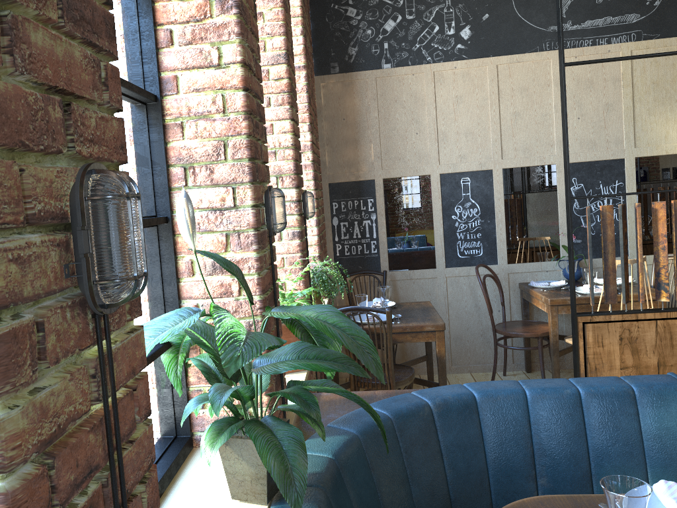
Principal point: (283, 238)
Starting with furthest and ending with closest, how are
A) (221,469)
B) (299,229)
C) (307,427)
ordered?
(299,229) > (307,427) > (221,469)

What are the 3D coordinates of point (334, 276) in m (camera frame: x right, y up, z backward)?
(0.31, -0.23, -3.54)

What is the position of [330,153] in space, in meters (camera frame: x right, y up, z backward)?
(0.39, 0.71, -4.80)

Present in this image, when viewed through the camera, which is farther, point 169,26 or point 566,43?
point 566,43

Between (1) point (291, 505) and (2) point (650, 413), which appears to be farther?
(2) point (650, 413)

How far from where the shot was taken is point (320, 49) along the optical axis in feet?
15.7

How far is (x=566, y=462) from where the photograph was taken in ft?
6.24

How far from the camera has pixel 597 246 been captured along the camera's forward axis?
15.1 feet

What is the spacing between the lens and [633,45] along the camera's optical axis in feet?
14.6

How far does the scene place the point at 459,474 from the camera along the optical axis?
6.23 ft

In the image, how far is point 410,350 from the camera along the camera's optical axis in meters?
4.84

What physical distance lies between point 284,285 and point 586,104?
314cm

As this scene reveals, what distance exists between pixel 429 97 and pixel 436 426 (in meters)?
3.32

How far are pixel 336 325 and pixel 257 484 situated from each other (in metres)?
0.43

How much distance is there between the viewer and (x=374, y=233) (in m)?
4.81

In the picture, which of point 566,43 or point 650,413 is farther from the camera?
point 566,43

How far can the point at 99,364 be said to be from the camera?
0.61 metres

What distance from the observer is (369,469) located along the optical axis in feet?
5.61

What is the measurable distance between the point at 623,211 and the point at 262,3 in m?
2.05

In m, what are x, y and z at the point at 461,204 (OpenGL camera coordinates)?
(1.44, 0.28, -4.70)

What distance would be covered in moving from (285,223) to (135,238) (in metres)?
1.20

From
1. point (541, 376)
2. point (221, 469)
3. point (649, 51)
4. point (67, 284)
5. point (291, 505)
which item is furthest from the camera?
point (649, 51)

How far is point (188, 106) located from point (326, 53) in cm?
338
